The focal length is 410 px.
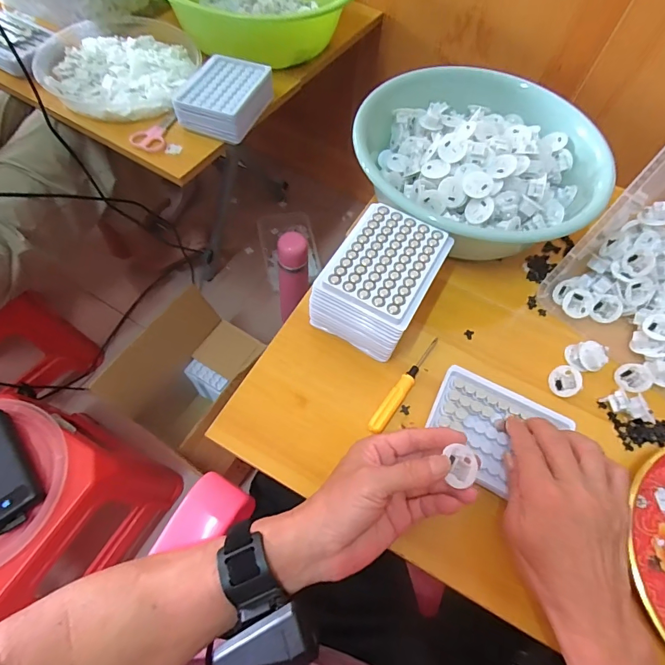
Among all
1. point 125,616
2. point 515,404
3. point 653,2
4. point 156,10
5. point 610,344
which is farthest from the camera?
point 156,10

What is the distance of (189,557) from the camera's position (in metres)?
0.30

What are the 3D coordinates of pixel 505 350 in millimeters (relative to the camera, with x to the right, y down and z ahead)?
(195, 20, 460)

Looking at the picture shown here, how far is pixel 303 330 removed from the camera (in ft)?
1.51

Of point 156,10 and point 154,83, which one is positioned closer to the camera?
point 154,83

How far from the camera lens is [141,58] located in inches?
22.85

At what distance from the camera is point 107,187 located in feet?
2.23

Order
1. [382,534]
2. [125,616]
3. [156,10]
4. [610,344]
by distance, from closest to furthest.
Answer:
[125,616] → [382,534] → [610,344] → [156,10]

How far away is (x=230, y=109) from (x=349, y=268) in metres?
0.31

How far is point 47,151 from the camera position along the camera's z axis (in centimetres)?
58.1

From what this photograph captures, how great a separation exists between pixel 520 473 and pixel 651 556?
156mm

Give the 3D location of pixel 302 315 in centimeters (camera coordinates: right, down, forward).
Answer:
(-3.4, -1.9, 46.3)

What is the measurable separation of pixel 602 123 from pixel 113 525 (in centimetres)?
106.4

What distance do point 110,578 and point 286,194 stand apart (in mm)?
971

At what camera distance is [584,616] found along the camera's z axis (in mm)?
279

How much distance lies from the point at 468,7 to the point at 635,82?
0.29 metres

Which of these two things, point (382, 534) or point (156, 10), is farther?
point (156, 10)

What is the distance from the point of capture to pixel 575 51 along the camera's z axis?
648mm

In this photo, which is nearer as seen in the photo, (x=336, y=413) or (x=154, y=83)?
(x=336, y=413)

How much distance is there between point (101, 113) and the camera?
1.812ft

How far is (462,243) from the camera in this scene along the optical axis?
1.620 ft

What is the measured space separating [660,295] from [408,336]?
28.0 centimetres

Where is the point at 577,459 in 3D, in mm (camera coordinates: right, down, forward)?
(197, 103, 327)
